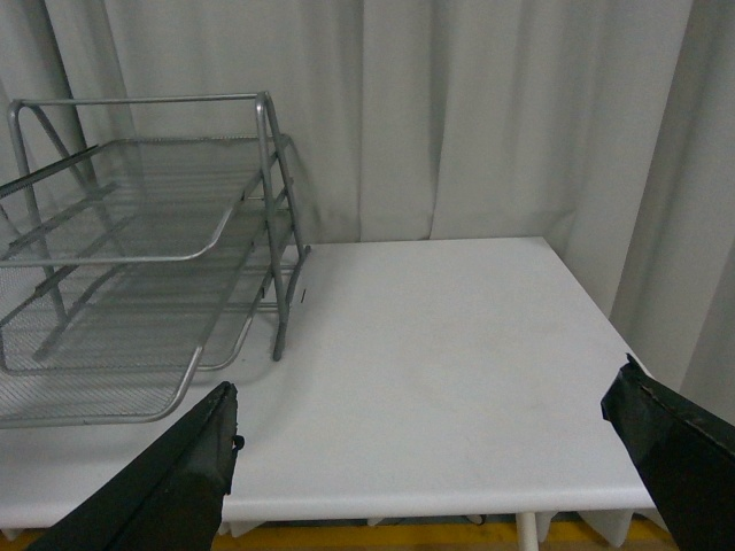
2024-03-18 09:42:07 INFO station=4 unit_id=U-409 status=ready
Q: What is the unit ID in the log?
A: U-409
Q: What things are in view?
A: A tiered grey mesh rack, a white table, pale curtains and two dark gripper fingers are in view.
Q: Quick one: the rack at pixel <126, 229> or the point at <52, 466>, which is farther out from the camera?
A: The rack at pixel <126, 229>.
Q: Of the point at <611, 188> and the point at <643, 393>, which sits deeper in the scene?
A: The point at <611, 188>.
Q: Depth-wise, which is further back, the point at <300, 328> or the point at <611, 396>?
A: The point at <300, 328>.
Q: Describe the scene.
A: A white tabletop stands in front of pale hanging curtains, with a tiered metal mesh rack on its left side. The rest of the tabletop looks clear. Two dark gripper fingers reach in from the lower left and right edges.
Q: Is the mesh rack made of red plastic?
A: No, the mesh rack is grey and looks like metal.
